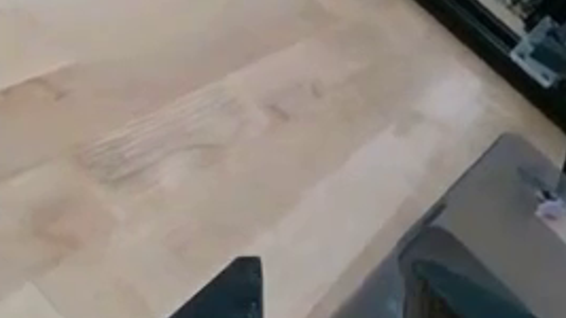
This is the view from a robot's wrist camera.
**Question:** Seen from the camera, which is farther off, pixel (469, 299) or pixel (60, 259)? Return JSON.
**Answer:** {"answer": "pixel (60, 259)"}

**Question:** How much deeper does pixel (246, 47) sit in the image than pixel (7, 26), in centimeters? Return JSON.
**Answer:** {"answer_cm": 11.2}

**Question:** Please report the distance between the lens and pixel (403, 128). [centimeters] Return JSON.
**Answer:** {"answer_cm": 52.3}

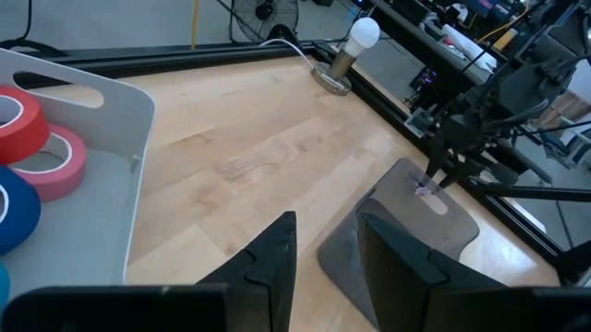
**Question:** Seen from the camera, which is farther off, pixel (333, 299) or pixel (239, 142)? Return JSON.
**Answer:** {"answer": "pixel (239, 142)"}

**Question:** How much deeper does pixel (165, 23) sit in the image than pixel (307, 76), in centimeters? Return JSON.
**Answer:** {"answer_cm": 152.1}

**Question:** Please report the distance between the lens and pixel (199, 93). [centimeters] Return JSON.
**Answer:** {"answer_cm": 41.8}

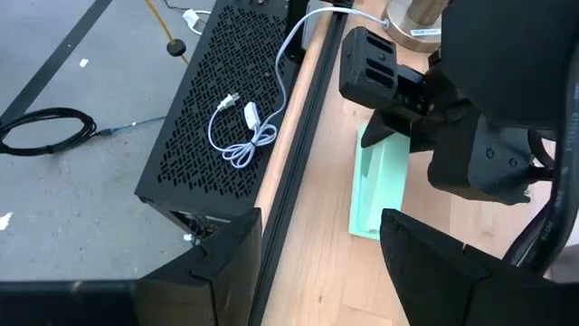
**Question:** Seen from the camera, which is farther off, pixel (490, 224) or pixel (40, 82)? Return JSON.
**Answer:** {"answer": "pixel (40, 82)"}

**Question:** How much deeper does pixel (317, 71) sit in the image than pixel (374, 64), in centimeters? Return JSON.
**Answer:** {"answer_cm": 14.6}

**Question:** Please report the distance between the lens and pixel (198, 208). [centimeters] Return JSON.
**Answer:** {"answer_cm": 54.9}

